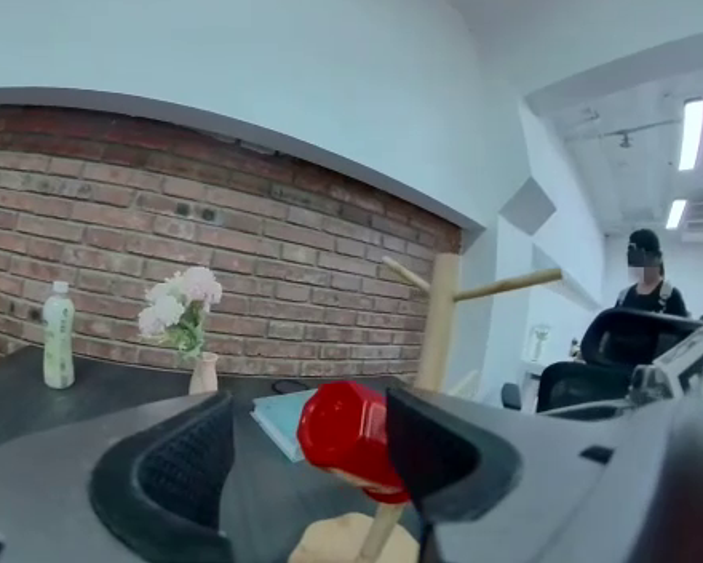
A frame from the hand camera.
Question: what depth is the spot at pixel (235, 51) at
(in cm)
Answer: Approx. 43.8 cm.

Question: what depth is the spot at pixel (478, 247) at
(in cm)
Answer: Approx. 104.9 cm.

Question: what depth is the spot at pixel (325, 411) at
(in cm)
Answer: Approx. 12.7 cm.

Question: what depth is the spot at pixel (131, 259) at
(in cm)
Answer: Approx. 45.9 cm.

